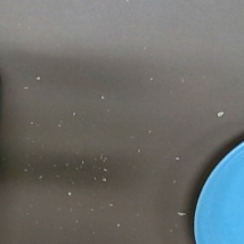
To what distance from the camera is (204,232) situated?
0.457 metres

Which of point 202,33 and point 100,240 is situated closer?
point 202,33

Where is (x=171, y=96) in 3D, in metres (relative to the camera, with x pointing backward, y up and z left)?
(-0.432, 0.024, -0.046)

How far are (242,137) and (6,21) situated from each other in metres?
0.253

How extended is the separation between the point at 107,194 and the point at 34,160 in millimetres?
83

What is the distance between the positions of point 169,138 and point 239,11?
0.436 feet

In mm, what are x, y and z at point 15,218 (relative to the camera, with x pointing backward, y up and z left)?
(-453, -102, 112)

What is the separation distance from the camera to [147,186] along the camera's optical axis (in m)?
0.455

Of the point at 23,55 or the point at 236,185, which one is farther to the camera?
the point at 236,185

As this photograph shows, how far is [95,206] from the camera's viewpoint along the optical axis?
45.6 cm

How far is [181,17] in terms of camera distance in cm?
41.4

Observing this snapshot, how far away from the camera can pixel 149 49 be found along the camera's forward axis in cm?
41.9

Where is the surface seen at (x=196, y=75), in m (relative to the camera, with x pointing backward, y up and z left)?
(-0.429, 0.043, -0.069)

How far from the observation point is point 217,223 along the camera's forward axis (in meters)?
0.462

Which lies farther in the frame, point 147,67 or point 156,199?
point 156,199

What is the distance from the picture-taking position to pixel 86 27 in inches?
16.10

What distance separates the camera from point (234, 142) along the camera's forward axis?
44.9 cm

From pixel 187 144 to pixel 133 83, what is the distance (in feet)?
0.267

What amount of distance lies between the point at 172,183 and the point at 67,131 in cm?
11.9

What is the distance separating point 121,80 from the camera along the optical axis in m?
0.424

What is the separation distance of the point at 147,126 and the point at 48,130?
0.319 ft
